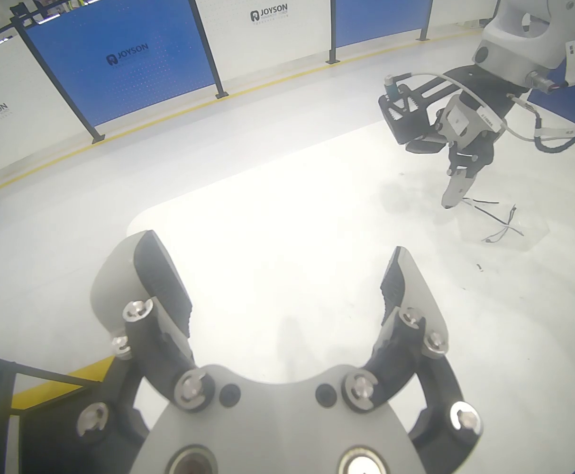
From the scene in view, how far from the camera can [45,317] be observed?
3.841 feet

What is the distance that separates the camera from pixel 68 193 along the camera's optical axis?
6.099 ft

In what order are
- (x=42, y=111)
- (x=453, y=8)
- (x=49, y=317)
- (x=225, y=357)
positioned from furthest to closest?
(x=453, y=8) > (x=42, y=111) > (x=49, y=317) > (x=225, y=357)

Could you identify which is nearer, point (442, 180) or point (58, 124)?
point (442, 180)

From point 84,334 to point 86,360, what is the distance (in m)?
0.148

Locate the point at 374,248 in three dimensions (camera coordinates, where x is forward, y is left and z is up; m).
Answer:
(0.337, -0.128, -0.017)

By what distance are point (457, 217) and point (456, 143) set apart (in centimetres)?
12.9

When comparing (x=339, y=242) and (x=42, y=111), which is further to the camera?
(x=42, y=111)

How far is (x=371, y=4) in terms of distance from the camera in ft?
7.921

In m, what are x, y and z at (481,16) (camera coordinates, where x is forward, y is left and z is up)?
(2.902, -2.807, 3.191)

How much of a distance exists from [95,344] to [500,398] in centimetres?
149.6

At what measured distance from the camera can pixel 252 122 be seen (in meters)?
2.091

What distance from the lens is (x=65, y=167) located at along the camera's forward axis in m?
2.142

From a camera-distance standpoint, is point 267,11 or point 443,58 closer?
point 267,11

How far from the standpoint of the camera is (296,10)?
2228mm

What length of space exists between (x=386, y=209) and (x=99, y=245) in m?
1.766

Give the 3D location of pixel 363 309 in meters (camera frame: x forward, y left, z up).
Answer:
(0.284, -0.095, -0.091)

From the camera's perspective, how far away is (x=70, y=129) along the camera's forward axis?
221.1 cm

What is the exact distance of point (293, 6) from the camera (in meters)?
2.200

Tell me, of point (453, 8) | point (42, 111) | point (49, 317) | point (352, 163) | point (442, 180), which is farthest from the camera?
point (453, 8)

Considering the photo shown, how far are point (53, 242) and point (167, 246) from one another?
73.29 inches

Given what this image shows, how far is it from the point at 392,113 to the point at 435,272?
0.208 meters

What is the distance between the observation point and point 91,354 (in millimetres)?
1030
